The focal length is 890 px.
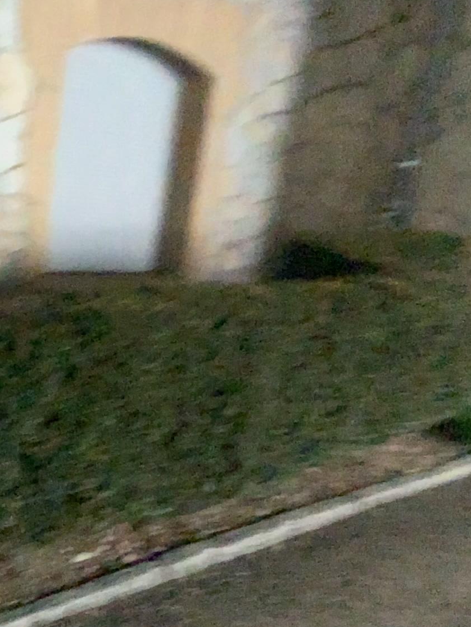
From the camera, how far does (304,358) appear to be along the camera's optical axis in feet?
9.59

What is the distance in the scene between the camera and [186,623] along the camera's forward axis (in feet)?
7.97

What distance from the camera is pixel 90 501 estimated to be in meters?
2.37

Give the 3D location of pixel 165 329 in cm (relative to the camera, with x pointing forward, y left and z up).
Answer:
(254, 20, -4)

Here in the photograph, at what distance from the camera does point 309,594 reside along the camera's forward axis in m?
2.70

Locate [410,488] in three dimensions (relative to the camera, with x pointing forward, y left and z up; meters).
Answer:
(3.58, -0.70, -0.70)

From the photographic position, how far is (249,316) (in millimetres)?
2737

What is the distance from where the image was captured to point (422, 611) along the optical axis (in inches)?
108

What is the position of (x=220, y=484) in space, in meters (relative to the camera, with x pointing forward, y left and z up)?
(2.72, 0.04, -0.53)

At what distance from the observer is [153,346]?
8.18ft

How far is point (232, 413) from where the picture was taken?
2.70 m

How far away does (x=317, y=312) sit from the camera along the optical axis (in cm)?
297
